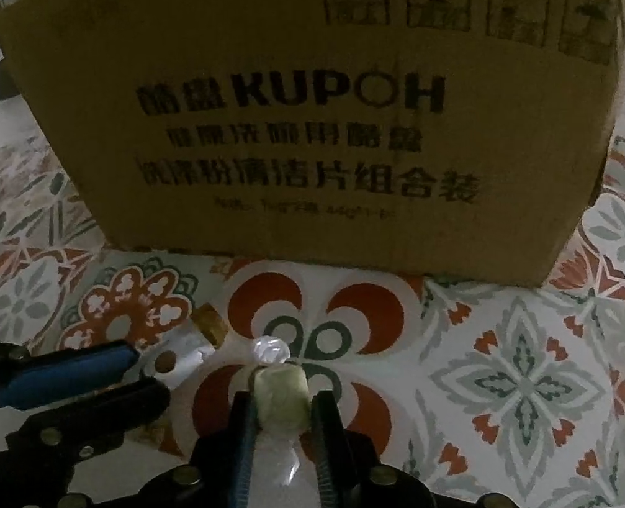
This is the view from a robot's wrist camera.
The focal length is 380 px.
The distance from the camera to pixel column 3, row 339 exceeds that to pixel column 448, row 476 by 6 cm.
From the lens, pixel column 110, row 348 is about 13 cm away.
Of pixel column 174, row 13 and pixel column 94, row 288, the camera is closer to pixel column 174, row 13.
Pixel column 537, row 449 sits 11 cm from the camera.
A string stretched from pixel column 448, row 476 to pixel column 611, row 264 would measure 14 cm.
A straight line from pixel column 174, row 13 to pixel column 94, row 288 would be 15 cm long.
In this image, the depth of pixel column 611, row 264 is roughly 16 cm.
